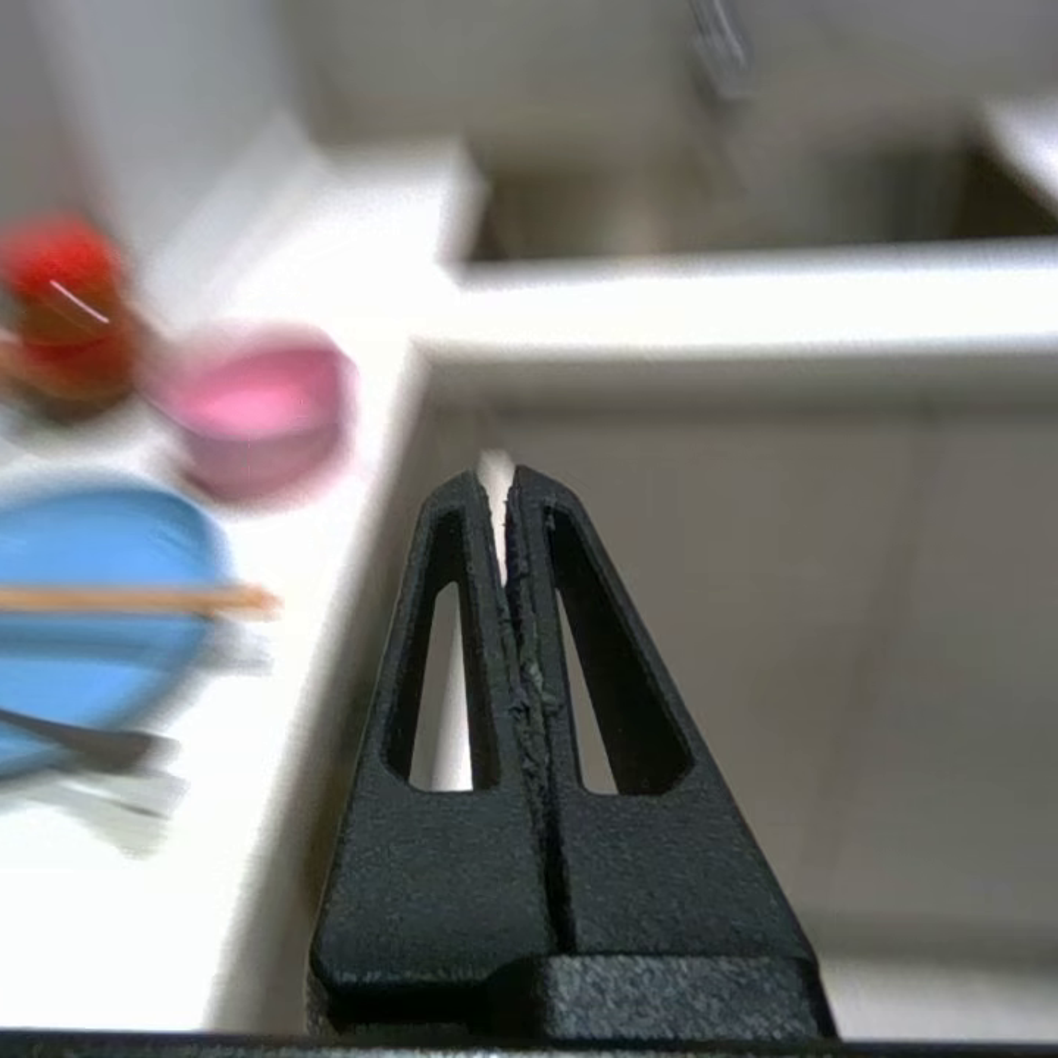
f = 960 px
Toward which side of the frame must the light blue plate at x=80, y=670 be moved to get to the pink bowl at x=243, y=376? Select left or right.
A. left
B. right
Answer: B. right
Would a 9.2 inches gap between the fingers be too small for the pink bowl at x=243, y=376?
A. Yes
B. No
Answer: B. No
To land on the light blue plate at x=80, y=670, should the pink bowl at x=243, y=376 move up or down on screen?
A. up
B. down
Answer: B. down
